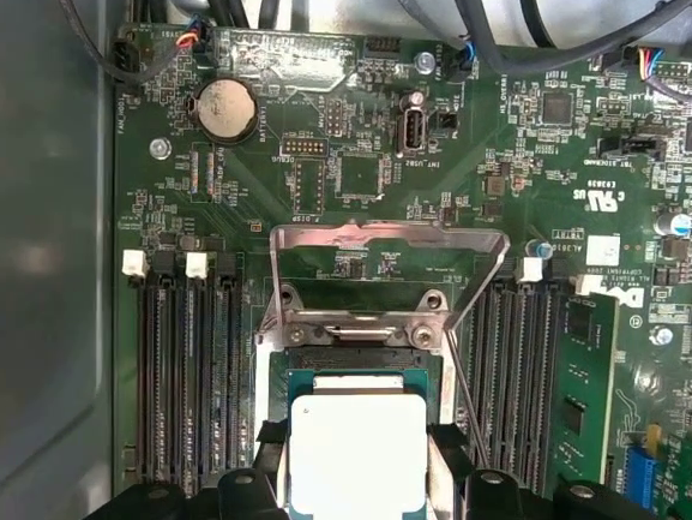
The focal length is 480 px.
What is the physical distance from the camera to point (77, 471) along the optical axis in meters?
0.153

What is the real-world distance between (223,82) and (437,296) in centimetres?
11.0

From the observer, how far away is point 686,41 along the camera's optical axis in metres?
0.198

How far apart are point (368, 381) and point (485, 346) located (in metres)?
0.060

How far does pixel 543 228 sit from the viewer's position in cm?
18.5

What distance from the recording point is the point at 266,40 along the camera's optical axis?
0.170 m

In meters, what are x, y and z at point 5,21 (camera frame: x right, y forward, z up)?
(-0.079, 0.107, 0.055)

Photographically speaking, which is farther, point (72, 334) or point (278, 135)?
point (278, 135)

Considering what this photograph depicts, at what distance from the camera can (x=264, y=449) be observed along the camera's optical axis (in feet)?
0.406

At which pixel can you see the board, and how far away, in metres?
(344, 180), 0.177 metres

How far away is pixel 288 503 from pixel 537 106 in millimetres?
165

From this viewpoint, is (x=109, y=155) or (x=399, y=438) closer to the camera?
(x=399, y=438)

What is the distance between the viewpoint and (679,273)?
0.190m

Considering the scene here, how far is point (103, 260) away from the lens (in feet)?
0.544

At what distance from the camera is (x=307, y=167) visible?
0.175m

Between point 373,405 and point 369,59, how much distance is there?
0.399 ft

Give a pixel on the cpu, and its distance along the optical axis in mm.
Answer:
(357, 460), 141 mm

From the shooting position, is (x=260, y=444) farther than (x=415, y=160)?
No

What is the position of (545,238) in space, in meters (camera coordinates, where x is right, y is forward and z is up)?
(0.077, 0.186, 0.008)
